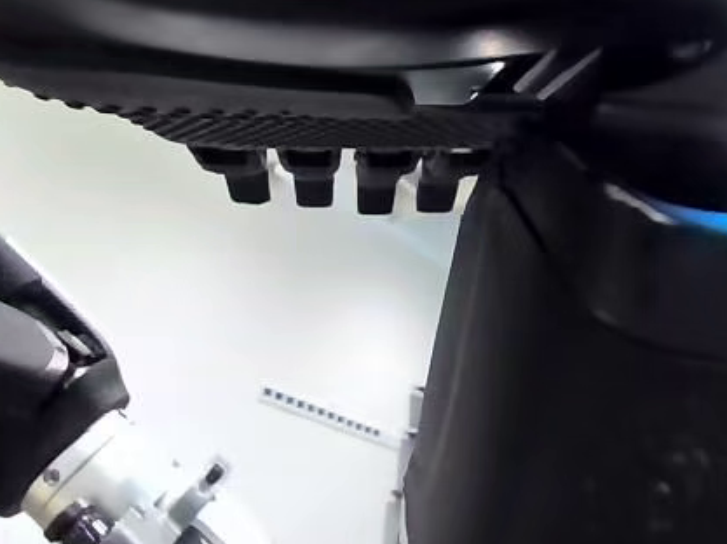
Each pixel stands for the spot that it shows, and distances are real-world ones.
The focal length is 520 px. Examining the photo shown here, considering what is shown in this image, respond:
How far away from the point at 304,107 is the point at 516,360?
0.038m

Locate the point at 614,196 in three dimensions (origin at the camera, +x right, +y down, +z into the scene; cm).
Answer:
(2.6, -0.8, 5.3)

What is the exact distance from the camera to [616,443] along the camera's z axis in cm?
5.6

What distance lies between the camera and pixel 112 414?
0.684ft

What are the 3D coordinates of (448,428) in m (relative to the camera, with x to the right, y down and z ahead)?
(0.011, 0.021, 0.070)

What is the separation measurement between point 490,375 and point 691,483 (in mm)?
23

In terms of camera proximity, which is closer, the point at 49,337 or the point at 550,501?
the point at 550,501

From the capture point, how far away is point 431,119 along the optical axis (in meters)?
0.063

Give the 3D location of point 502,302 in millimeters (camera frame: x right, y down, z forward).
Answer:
(17, 4, 62)

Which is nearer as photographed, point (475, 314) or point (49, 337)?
point (475, 314)

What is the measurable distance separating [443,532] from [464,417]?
16mm

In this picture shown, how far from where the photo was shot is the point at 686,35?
4.8cm

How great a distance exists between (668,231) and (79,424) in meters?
0.210

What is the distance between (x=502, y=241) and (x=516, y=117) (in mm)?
15

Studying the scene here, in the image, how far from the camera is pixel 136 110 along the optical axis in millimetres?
60

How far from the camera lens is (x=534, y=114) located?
6.0cm

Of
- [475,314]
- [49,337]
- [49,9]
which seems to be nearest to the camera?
[49,9]

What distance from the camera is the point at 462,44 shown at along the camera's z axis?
1.90 inches

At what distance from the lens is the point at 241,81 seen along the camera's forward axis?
0.053m

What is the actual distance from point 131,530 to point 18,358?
8.0cm

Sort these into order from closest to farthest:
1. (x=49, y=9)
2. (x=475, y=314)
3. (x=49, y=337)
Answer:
1. (x=49, y=9)
2. (x=475, y=314)
3. (x=49, y=337)

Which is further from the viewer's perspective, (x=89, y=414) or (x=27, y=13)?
(x=89, y=414)

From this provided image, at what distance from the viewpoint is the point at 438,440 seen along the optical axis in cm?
7.1
